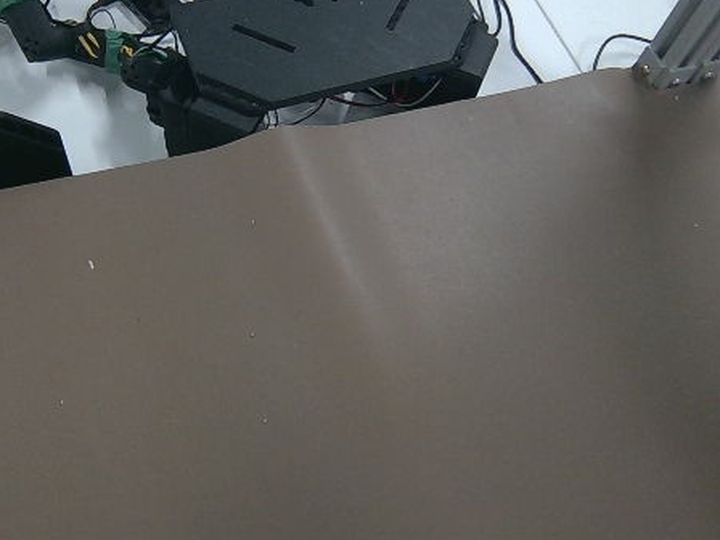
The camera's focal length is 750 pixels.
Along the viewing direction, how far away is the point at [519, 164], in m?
0.585 meters from the camera.
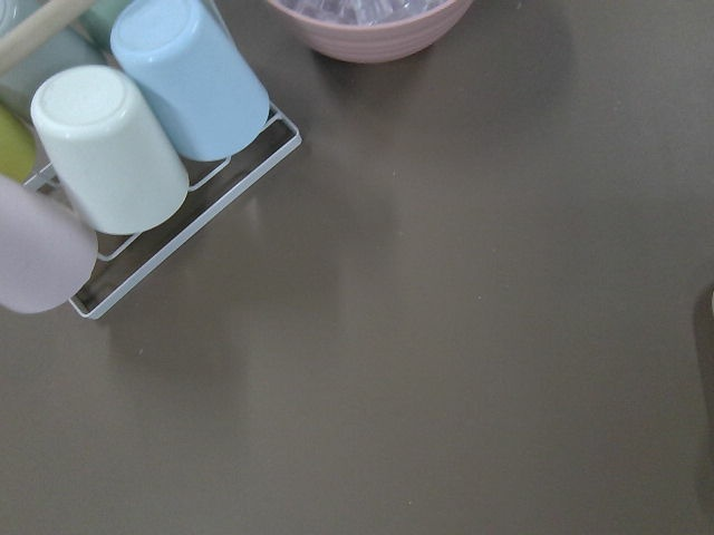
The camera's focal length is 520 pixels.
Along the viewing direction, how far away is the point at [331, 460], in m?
0.377 meters from the camera.
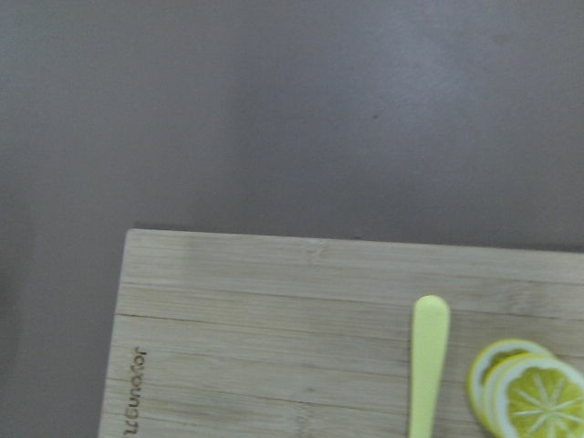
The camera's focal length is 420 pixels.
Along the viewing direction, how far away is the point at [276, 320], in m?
0.296 meters from the camera.
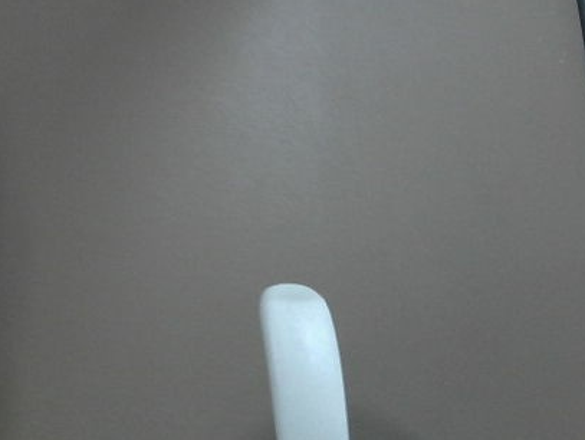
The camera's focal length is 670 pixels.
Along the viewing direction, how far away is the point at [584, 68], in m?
0.482 meters from the camera.
